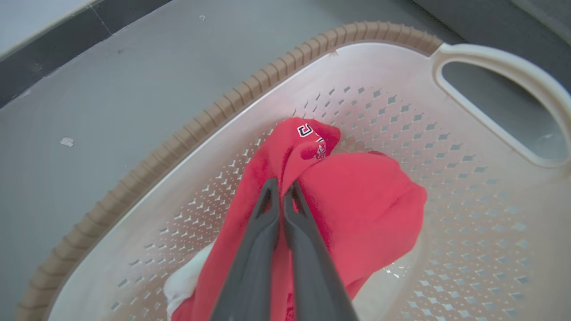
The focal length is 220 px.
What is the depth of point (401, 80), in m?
0.159
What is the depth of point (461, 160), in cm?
16.3
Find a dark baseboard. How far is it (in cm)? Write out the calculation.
Pixel: (90, 26)
Opposite edges: (63, 19), (83, 51)
Size in the image = sqrt((83 - 63)^2 + (51 - 19)^2) = 38 px
Physical size ≈ 4.5 cm
Distance from the camera = focal length * physical size / size in the image = 220 * 4.5 / 38 = 26.1 cm
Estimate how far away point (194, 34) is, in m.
0.323
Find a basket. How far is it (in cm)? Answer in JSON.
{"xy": [484, 269], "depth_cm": 16.0}
